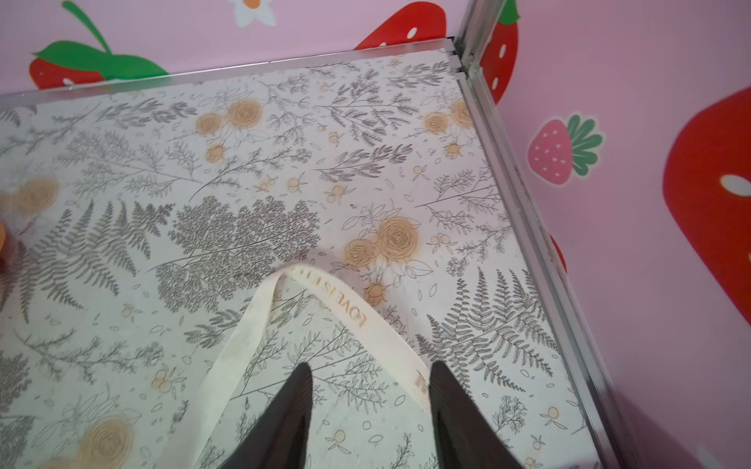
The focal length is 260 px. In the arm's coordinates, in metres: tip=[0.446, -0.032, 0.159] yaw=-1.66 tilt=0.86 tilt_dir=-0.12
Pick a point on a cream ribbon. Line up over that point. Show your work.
Cream ribbon: pixel (363, 321)
Going straight down, the gripper lands at: (361, 358)
Error right in the image ≈ 0.000 m
Error up in the image ≈ 0.028 m
Image right, in the arm's axes = (cos(yaw), sin(yaw)) = (cos(-1.66), sin(-1.66)) = (-0.089, -0.996)
Image up, in the arm's axes = (-sin(yaw), cos(yaw)) = (0.996, -0.089)
Move = error right × image right + error up × image up = 0.000 × (-0.089, -0.996) + 0.028 × (0.996, -0.089) = (0.028, -0.002) m
Target = tip + move = (0.446, -0.032) + (0.028, -0.002) = (0.474, -0.034) m
Length of the move = √(0.028² + (-0.002)²) = 0.028 m
Lined up before the move (within 0.02 m)? 0.028 ≥ 0.02, so no
